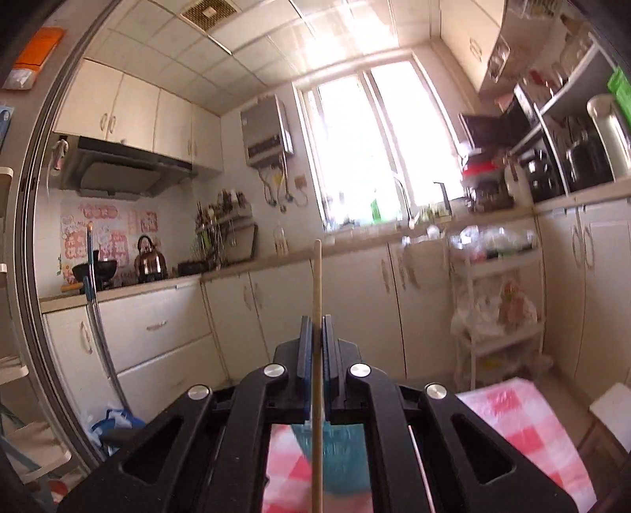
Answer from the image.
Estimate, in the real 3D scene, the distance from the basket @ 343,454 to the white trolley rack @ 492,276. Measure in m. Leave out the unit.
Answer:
0.76
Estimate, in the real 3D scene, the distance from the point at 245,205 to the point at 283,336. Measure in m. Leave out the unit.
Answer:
1.11
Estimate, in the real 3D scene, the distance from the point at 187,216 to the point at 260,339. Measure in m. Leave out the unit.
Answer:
1.35
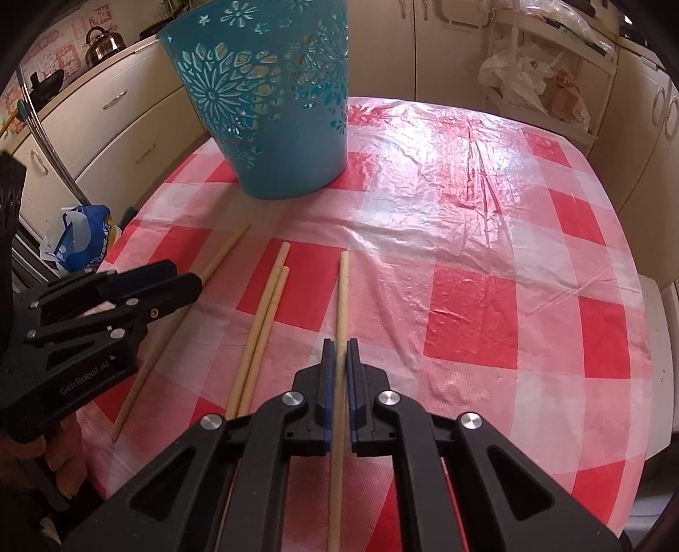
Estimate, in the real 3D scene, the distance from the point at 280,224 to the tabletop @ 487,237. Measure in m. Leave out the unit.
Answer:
0.15
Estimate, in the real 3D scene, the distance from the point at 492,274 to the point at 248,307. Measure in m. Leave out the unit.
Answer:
0.15
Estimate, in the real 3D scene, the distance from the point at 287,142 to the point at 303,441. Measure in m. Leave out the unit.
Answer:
0.16
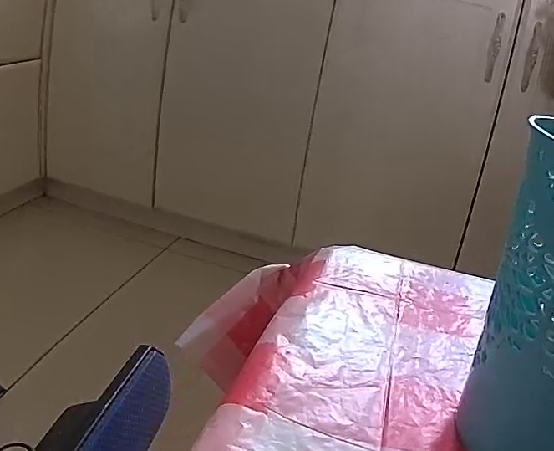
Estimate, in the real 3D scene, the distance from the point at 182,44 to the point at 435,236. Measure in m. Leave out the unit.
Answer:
0.72
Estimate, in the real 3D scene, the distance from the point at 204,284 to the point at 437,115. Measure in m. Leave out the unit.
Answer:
0.63
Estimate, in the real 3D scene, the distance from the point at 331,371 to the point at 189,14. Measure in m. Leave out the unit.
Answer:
1.00
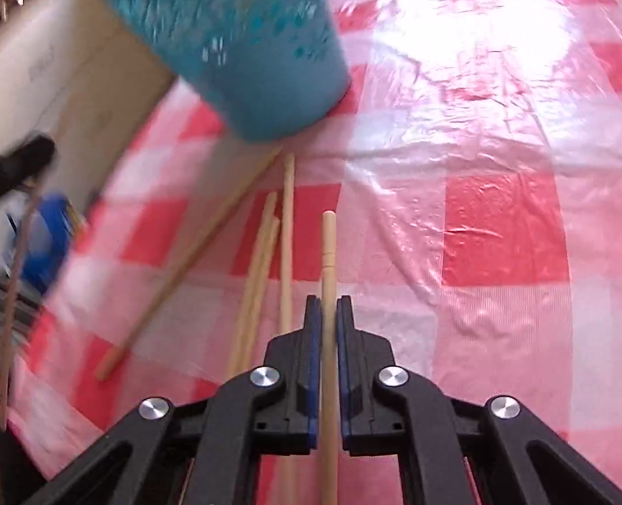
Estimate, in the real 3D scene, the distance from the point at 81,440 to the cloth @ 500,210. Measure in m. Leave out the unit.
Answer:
0.28
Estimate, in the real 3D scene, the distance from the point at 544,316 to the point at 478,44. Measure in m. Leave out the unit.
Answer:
0.19
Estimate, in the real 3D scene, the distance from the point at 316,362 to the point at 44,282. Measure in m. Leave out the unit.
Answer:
0.75
